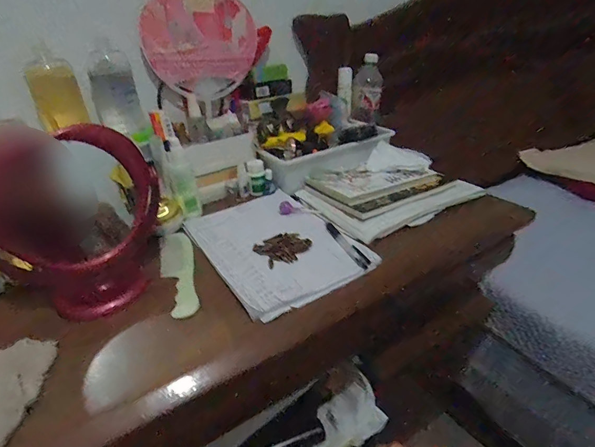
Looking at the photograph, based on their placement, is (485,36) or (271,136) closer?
(485,36)

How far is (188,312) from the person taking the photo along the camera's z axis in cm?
46.4

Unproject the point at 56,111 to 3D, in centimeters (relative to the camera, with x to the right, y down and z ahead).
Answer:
(-39.7, -18.5, 58.7)

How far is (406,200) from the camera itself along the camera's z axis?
25.35 inches

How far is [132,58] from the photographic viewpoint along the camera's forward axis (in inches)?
25.55

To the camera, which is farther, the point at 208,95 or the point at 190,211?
the point at 208,95

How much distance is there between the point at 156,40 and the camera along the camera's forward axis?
67.6 cm

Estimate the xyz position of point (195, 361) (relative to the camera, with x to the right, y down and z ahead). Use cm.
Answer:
(-16.9, 22.7, 59.8)

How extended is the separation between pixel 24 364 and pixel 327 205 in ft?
1.589

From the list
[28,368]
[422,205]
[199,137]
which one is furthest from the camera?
[199,137]

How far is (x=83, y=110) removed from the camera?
0.614 m

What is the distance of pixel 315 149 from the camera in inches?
29.53

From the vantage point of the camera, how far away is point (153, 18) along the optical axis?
65.8 cm

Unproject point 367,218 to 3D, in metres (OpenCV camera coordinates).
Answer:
(0.115, -0.008, 0.614)

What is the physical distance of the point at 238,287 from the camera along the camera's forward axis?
1.619 feet

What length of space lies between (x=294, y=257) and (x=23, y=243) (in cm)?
36.7

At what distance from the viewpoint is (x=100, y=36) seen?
0.600m

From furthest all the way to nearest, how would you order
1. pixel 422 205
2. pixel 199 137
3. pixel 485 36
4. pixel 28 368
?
1. pixel 199 137
2. pixel 422 205
3. pixel 485 36
4. pixel 28 368

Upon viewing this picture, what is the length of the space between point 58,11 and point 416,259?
2.317 feet

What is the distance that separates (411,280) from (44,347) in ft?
1.798

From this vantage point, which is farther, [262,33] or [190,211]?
[262,33]

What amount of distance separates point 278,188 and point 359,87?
34.6 cm

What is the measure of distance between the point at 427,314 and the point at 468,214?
192 millimetres
